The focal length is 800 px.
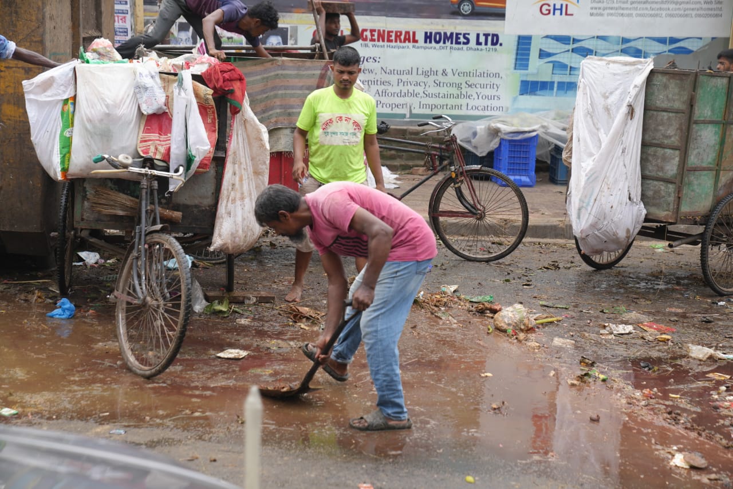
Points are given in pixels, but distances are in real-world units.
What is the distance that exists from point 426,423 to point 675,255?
17.1 feet

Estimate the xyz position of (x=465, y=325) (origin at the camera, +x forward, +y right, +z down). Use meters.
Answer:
(5.61, 0.70, 0.57)

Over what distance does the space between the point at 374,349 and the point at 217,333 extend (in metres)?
1.82

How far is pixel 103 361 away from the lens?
15.2 ft

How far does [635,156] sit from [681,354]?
6.27 ft

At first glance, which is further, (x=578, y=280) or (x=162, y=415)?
(x=578, y=280)

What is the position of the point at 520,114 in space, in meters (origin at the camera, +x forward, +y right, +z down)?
(11.16, 2.16, -1.82)

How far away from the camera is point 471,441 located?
12.2ft

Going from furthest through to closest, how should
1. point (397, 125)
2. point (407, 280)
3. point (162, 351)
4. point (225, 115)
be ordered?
point (397, 125) → point (225, 115) → point (162, 351) → point (407, 280)

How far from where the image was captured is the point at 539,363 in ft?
16.1

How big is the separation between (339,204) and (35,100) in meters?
2.69

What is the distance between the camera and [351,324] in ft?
13.6

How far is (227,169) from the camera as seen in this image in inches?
211

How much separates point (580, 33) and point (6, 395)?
9633 millimetres

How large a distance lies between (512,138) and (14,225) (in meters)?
6.65

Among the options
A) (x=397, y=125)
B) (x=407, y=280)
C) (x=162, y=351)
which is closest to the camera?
(x=407, y=280)

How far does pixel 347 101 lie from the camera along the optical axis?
556cm

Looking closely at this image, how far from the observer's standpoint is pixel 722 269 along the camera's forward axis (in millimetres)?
6805

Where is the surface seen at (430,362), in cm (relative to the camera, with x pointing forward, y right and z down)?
(484, 39, 71)

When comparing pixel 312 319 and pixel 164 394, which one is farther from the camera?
pixel 312 319

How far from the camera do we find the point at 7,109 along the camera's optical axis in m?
6.01

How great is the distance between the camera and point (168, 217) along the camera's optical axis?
203 inches
